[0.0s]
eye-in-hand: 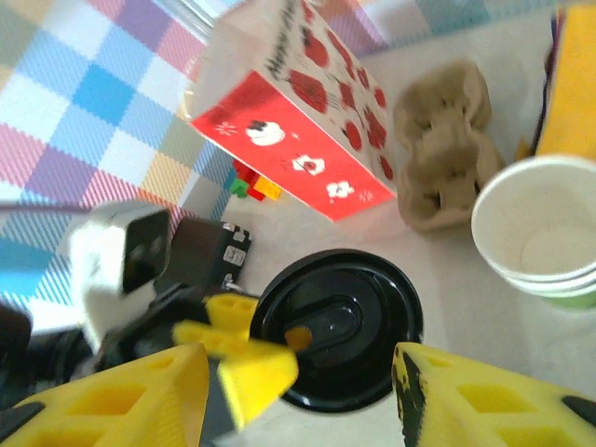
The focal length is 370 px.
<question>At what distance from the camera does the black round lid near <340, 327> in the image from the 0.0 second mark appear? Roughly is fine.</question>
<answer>200 millimeters</answer>
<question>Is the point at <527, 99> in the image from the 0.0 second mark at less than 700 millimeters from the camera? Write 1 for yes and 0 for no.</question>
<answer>1</answer>
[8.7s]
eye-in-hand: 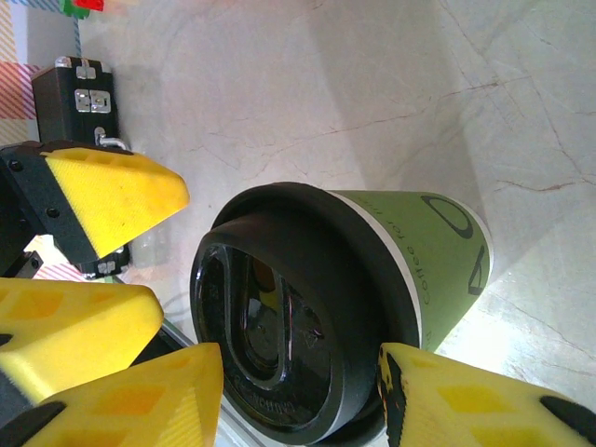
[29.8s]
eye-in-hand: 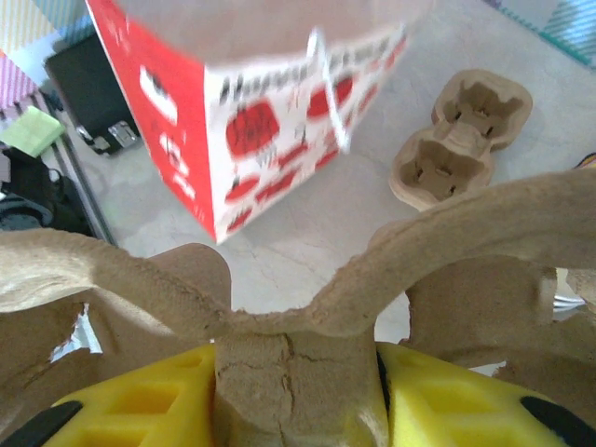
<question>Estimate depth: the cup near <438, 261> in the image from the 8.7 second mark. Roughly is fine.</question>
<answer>122 millimeters</answer>
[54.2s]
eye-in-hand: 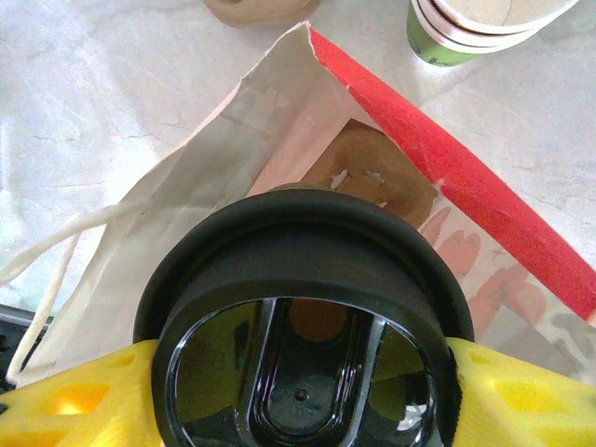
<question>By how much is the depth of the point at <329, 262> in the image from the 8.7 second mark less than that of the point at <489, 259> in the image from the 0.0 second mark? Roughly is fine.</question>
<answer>153 millimeters</answer>
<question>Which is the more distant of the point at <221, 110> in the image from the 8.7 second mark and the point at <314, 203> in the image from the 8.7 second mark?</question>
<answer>the point at <221, 110> in the image from the 8.7 second mark</answer>
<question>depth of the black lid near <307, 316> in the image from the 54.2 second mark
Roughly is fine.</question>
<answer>78 millimeters</answer>
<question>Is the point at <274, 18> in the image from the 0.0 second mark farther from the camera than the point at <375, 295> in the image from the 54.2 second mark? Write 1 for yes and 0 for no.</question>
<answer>1</answer>
